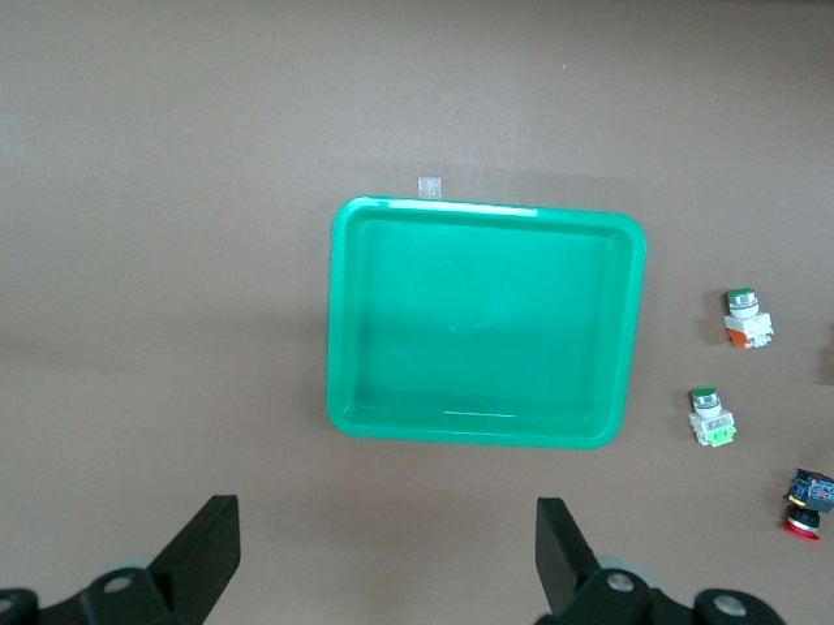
Should the hand be moved left or right to match up with the green tray seen at 485,318?
1. right 2. left
=> 1
tell me up or down in the wrist image to point at the green tray seen at 485,318
1. down 2. up
=> 2
